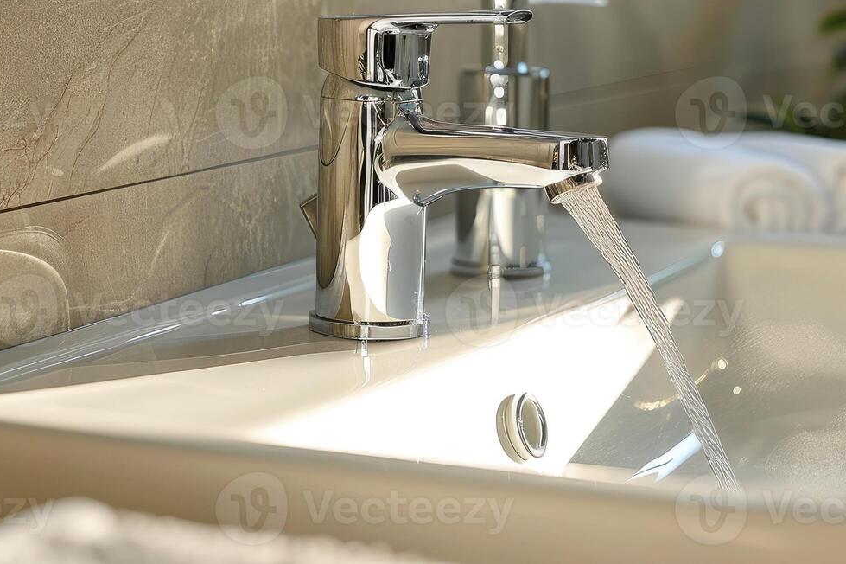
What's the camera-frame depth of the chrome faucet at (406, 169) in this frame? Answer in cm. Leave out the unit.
104.6
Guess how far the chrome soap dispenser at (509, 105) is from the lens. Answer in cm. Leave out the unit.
121.4
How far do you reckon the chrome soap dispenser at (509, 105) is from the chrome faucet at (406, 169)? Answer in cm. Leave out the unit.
17.5
